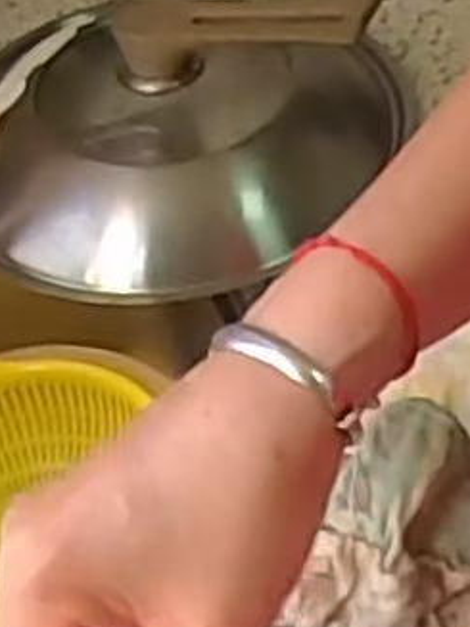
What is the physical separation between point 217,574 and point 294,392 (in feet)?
0.151

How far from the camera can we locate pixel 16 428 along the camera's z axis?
0.850m

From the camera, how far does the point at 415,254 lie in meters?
0.314

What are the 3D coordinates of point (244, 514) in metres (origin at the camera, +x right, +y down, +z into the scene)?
(0.003, 0.047, 0.296)

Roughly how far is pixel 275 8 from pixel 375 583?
1.125 feet

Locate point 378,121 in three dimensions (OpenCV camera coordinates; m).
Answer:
(0.103, -0.136, 0.847)

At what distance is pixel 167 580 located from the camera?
29.5cm

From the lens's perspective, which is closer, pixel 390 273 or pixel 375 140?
pixel 390 273

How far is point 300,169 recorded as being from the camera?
2.577 ft

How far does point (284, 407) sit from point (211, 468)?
23mm

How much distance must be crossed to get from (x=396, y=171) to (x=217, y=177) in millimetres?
421

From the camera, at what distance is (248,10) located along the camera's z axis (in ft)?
2.344

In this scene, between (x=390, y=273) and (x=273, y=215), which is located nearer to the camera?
(x=390, y=273)

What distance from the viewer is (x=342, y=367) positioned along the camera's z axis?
0.303m

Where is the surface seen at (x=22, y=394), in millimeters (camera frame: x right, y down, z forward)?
(-143, 53, 841)

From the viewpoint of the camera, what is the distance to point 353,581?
584 mm

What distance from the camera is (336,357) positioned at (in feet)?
0.992

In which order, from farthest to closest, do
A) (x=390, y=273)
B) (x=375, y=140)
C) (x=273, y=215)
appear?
1. (x=375, y=140)
2. (x=273, y=215)
3. (x=390, y=273)

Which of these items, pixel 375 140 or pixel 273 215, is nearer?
pixel 273 215

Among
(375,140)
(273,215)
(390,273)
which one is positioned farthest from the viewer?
(375,140)

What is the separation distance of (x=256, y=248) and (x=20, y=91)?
0.631ft

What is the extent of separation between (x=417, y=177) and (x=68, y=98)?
591 mm

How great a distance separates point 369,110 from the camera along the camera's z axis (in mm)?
839
